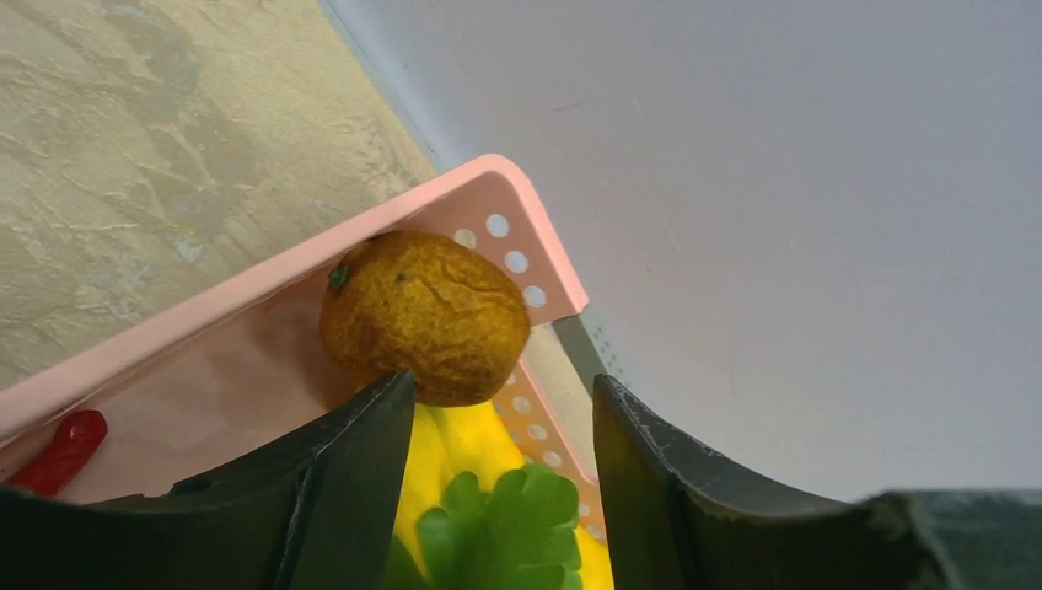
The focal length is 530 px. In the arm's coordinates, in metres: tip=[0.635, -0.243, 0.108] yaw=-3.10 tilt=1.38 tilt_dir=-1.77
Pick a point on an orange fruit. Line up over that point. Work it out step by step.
Orange fruit: pixel (424, 320)
Spot straight below the gripper: (457, 394)
Offset right in the picture ≈ -0.018 m
Offset up in the picture ≈ 0.017 m
Picture right, in the arm's axes = (cos(yaw), sin(yaw)) = (cos(-3.10), sin(-3.10)) = (-0.999, -0.042)
Picture up, in the arm's axes = (-sin(yaw), cos(yaw)) = (0.042, -0.999)
Move = offset right × picture right + offset up × picture up = -0.018 × (-0.999, -0.042) + 0.017 × (0.042, -0.999) = (0.019, -0.016) m
Goal = tip + move = (0.635, -0.243) + (0.019, -0.016) = (0.654, -0.259) m
Distance to move = √(0.019² + (-0.016)²) = 0.025 m
Lined up to begin with (within 0.02 m)? 0.025 ≥ 0.02, so no
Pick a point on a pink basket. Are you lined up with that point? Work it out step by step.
Pink basket: pixel (492, 203)
Spot straight below the gripper: (457, 394)
Offset right in the picture ≈ 0.004 m
Offset up in the picture ≈ 0.067 m
Picture right, in the arm's axes = (cos(yaw), sin(yaw)) = (cos(-3.10), sin(-3.10)) = (-0.999, -0.042)
Picture up, in the arm's axes = (-sin(yaw), cos(yaw)) = (0.042, -0.999)
Move = offset right × picture right + offset up × picture up = 0.004 × (-0.999, -0.042) + 0.067 × (0.042, -0.999) = (-0.001, -0.067) m
Goal = tip + move = (0.635, -0.243) + (-0.001, -0.067) = (0.634, -0.310) m
Distance to move = √((-0.001)² + (-0.067)²) = 0.067 m
Lined up (within 0.02 m)? 0.067 ≥ 0.02, so no
